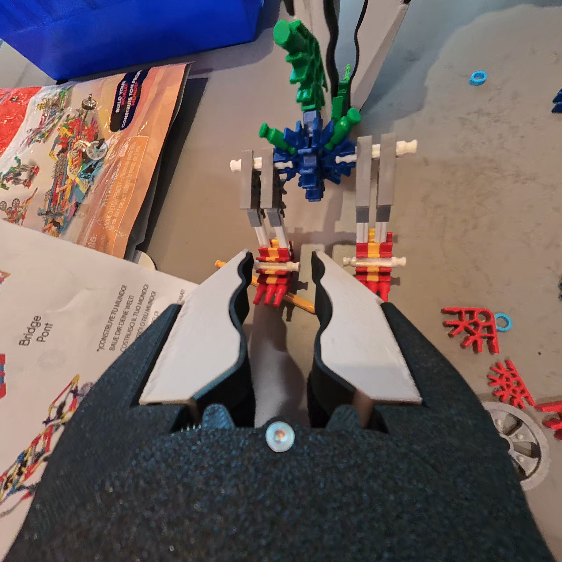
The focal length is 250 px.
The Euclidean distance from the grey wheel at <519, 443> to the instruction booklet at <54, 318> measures 202 millimeters.
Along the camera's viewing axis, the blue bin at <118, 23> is 233 millimeters out.
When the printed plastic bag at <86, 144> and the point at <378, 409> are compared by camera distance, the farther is the printed plastic bag at <86, 144>.
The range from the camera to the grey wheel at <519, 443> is 121 millimeters.
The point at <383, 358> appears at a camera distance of 72 millimeters.
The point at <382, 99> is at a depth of 187 millimeters.
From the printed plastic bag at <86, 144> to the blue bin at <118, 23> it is 115 millimeters.
